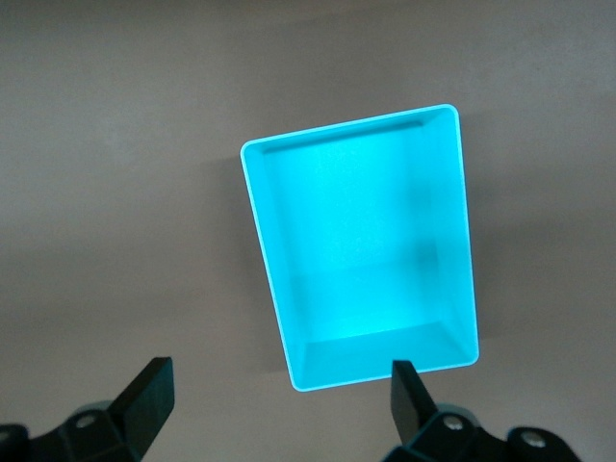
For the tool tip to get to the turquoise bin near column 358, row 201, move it 7.3 centimetres to the right, 6.3 centimetres up and 30.2 centimetres forward.
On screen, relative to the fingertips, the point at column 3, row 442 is lower.
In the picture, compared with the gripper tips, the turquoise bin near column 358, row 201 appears higher.
